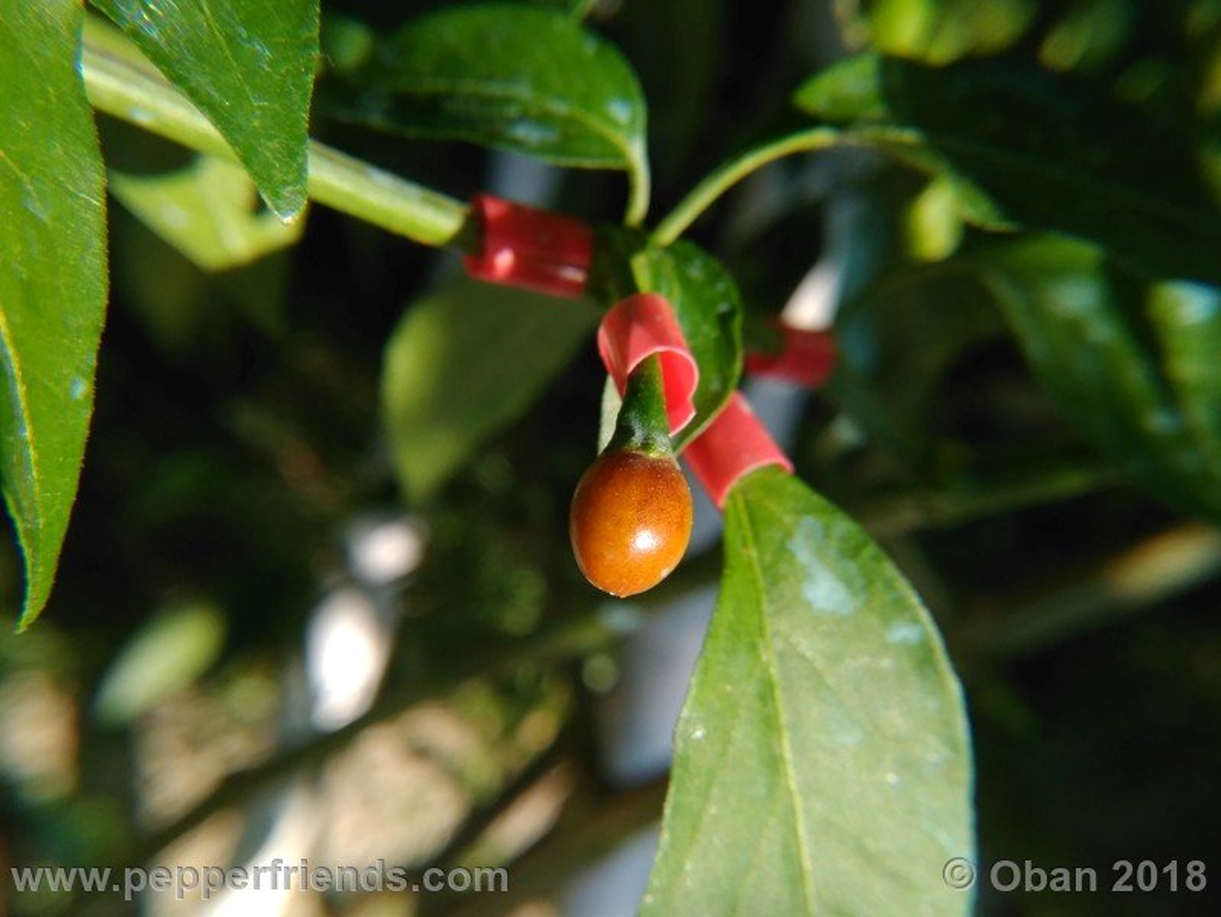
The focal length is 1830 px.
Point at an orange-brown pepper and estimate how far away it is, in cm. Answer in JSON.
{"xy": [630, 521], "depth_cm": 9.4}
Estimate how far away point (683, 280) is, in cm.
11.6
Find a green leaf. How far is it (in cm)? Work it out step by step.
Position in the image: (813, 731)
Edges: (801, 483), (819, 911)
Size in the image = sqrt((819 - 801)**2 + (911 - 483)**2) = 428 px
Physical size ~ 2.8 cm
Depth = focal length * physical size / size in the image = 1830 * 2.8 / 428 = 12.0 cm
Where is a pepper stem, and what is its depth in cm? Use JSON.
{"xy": [644, 413], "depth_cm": 9.8}
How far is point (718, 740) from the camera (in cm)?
11.8
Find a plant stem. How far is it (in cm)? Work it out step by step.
Position in the image: (323, 162)
Edges: (81, 68), (469, 236)
Size in the image = sqrt((469 - 81)**2 + (236 - 68)**2) = 423 px
Physical size ~ 2.7 cm
Depth = focal length * physical size / size in the image = 1830 * 2.7 / 423 = 11.7 cm
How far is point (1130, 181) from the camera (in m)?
0.13
